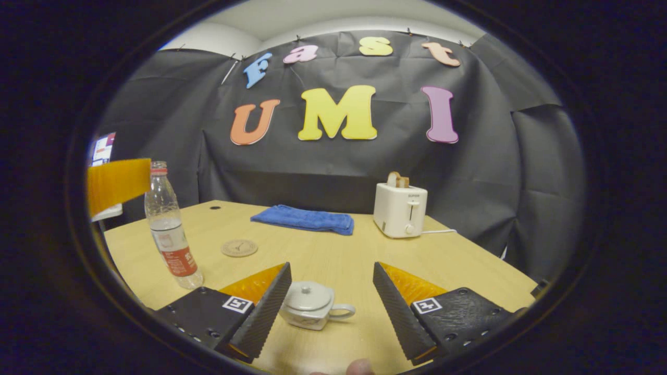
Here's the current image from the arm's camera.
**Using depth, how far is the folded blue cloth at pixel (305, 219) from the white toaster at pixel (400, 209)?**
31.4 centimetres.

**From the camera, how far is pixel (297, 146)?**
71.8 centimetres.

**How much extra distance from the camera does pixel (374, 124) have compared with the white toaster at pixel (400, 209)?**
19.1 centimetres.

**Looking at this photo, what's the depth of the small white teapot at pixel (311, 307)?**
12.3 centimetres.

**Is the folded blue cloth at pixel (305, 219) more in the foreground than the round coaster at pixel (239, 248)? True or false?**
False.

